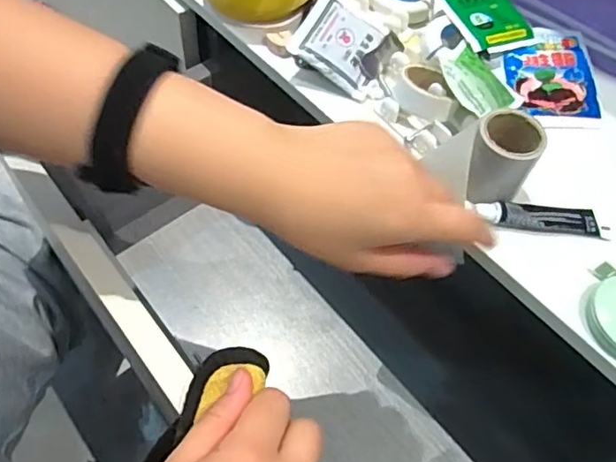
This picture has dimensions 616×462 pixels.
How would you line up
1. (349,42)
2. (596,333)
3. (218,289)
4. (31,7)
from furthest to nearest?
(218,289) > (349,42) > (596,333) > (31,7)

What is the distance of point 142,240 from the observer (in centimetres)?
56.5

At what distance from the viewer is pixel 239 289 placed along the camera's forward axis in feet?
1.801

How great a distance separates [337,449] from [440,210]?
0.910 ft

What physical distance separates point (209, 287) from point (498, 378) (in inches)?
10.75

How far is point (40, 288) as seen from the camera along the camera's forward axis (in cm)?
54.0

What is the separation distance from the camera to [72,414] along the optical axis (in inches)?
29.81

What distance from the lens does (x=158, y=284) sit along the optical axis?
541mm

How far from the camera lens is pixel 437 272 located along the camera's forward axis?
31.9 centimetres

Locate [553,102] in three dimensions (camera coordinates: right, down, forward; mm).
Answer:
(180, -95, 414)

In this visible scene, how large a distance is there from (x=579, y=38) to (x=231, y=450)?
1.294 ft

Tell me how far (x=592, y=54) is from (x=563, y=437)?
306 millimetres

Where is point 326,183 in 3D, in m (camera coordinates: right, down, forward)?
(0.009, -0.024, 0.281)

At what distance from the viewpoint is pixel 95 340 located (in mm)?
781

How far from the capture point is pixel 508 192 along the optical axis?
0.360 metres

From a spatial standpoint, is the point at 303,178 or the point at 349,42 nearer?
the point at 303,178

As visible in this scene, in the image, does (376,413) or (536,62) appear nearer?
(536,62)

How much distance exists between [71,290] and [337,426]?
0.311 m

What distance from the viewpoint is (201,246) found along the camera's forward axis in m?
0.568

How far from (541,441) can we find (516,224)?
219 millimetres

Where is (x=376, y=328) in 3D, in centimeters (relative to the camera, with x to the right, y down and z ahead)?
(6.3, 9.0, 54.1)

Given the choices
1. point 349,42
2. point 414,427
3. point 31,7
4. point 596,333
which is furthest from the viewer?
point 414,427

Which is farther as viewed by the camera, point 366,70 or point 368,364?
point 368,364
